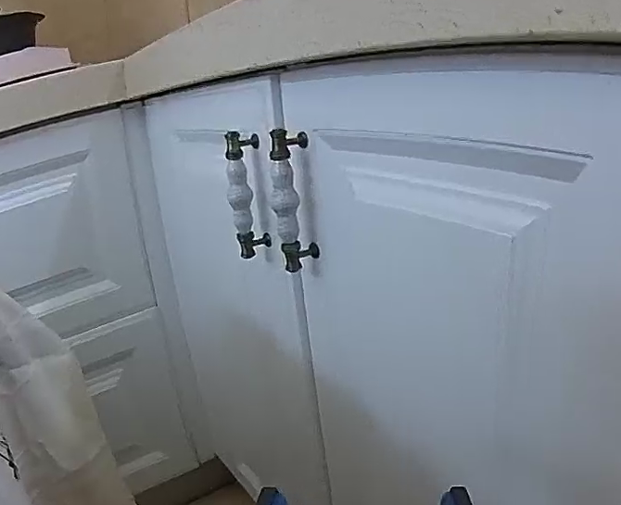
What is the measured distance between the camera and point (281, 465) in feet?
2.277

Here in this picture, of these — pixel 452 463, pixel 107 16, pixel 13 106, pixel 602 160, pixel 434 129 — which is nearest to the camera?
pixel 602 160

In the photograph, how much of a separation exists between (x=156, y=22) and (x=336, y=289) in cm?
75.9

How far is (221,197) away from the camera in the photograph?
0.622 meters

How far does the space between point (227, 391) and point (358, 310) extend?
0.410 metres

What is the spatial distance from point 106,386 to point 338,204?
0.592 m

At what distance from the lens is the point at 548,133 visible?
0.850 feet

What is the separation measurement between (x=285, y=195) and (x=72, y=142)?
45.3cm

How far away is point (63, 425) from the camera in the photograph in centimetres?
51.2

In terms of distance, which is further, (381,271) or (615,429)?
(381,271)

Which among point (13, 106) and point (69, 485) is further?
point (13, 106)

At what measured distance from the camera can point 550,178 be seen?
0.266m

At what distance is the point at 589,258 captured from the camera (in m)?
0.255

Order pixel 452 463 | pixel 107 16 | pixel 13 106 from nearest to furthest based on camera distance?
1. pixel 452 463
2. pixel 13 106
3. pixel 107 16

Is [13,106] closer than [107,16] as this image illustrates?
Yes

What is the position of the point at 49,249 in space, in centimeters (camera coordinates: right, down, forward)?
(-37.4, -1.7, 76.6)

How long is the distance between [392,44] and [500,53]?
0.059 metres

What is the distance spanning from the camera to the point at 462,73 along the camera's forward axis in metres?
0.296

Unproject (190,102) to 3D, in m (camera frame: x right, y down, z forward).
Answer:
(-0.138, -0.175, 0.635)

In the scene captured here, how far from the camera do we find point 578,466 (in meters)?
0.283

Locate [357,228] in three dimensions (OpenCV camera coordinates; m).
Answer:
(0.034, -0.018, 0.420)

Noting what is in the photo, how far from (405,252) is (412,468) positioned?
184 mm

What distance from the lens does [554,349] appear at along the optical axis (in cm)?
28.6
